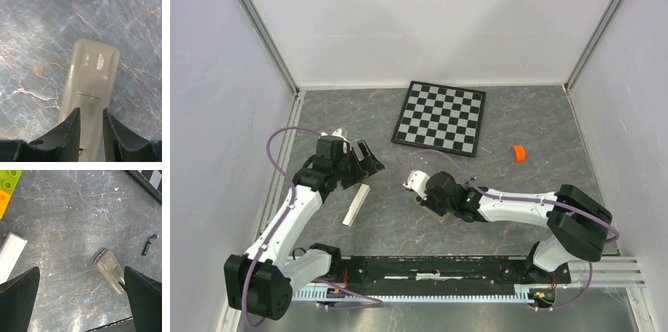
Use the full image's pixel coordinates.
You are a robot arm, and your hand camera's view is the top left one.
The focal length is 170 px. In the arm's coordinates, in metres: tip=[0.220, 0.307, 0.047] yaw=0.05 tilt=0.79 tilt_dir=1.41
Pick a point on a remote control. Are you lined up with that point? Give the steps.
Remote control: at (92, 77)
Where the gripper would land, going straight down: (87, 106)
Gap right in the image ≈ 0.004 m
Gap up in the image ≈ 0.030 m
Image right, in the arm's axes = (cos(yaw), sin(yaw)) = (cos(0.05), sin(0.05)) = (0.999, 0.050)
Image up, in the arm's axes = (-sin(yaw), cos(yaw)) = (-0.050, 0.999)
Move = gap right · image right + gap up · image up = 0.004 · (0.999, 0.050) + 0.030 · (-0.050, 0.999) = (0.002, 0.030) m
New position = tip + move = (0.220, 0.307) + (0.002, 0.030) = (0.222, 0.337) m
Length of the move = √(0.002² + 0.030²) = 0.030 m
Lined up (within 0.02 m)? 0.030 ≥ 0.02, so no
